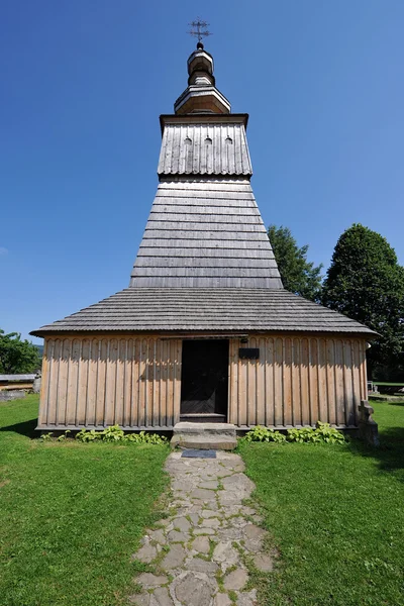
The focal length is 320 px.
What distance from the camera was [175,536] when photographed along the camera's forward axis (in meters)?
3.74

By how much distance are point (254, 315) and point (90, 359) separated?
4524 mm

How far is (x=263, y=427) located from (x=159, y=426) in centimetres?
265

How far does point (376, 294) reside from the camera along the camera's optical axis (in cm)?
2408

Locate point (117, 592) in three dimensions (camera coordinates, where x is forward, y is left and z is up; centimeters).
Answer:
(281, 74, -255)

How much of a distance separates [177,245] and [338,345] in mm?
6382

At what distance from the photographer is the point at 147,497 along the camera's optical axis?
4.71 meters

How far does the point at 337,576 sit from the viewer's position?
3.02 metres

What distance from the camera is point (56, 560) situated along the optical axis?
3254 millimetres

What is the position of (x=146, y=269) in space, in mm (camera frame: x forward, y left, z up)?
(11086, 1913, 1176)

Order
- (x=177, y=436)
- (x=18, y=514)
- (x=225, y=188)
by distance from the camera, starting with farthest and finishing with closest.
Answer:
1. (x=225, y=188)
2. (x=177, y=436)
3. (x=18, y=514)

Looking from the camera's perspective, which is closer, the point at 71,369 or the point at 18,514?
the point at 18,514

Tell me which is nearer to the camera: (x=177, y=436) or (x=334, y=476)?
(x=334, y=476)

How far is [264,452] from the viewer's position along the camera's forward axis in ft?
22.9

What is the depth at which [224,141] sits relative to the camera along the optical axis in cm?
1453

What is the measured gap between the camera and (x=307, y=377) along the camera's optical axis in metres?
8.48

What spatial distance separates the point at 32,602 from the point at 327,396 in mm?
7462

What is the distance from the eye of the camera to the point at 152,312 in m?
8.85

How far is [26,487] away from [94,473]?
1.07 meters

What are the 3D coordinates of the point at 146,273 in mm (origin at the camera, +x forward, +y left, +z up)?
(11016, 1900, 1029)

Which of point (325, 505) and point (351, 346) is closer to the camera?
point (325, 505)

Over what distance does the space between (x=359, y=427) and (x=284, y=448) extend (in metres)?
2.38

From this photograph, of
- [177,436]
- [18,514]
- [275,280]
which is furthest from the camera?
[275,280]
